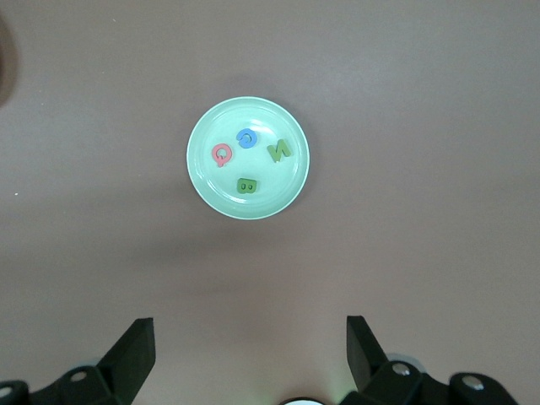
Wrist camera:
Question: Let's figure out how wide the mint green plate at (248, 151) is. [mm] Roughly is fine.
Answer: about 198 millimetres

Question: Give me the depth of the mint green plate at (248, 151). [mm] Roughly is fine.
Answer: about 544 millimetres

